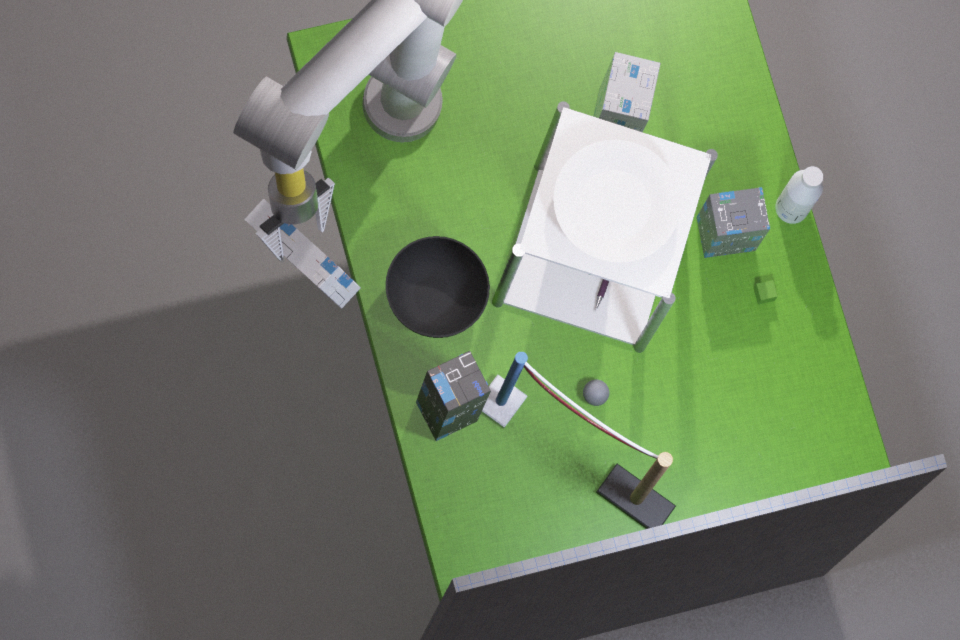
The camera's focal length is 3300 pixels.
The box located at (627, 91) appears at a camera distance of 4.81 meters.
The estimated depth of the bottle located at (800, 195) from the camera is 4.85 meters.
The estimated depth of the spot at (859, 229) from the camera is 5.64 meters.
The ball located at (596, 392) appears at a camera distance of 4.83 meters.
Measured from the camera, the spot at (562, 167) is 4.66 meters away.
Along the camera's viewing axis, the spot at (577, 486) is 4.83 meters out.
The spot at (771, 331) has a depth from the camera of 4.92 meters.
Relative to the camera, the spot at (475, 362) sits at a depth of 4.66 meters.
